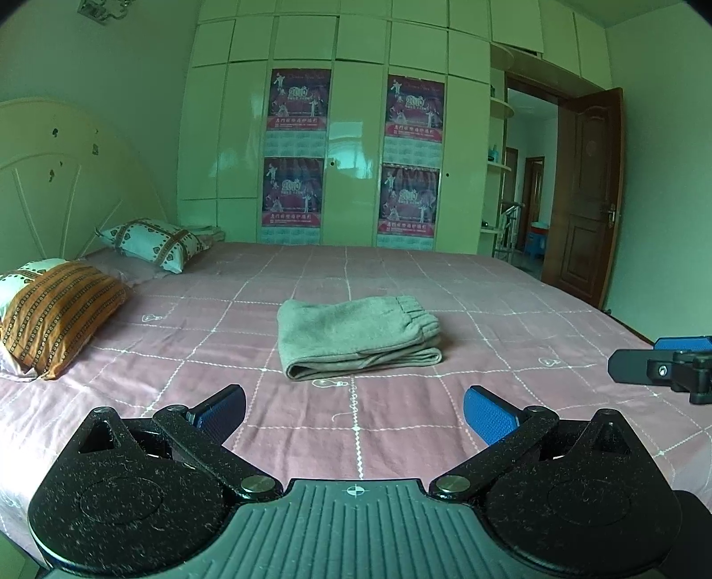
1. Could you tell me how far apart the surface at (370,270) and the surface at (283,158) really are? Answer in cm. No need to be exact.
119 cm.
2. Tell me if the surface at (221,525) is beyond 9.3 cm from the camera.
Nope.
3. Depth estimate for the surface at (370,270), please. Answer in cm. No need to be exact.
121 cm.
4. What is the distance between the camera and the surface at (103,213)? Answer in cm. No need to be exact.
109 cm.
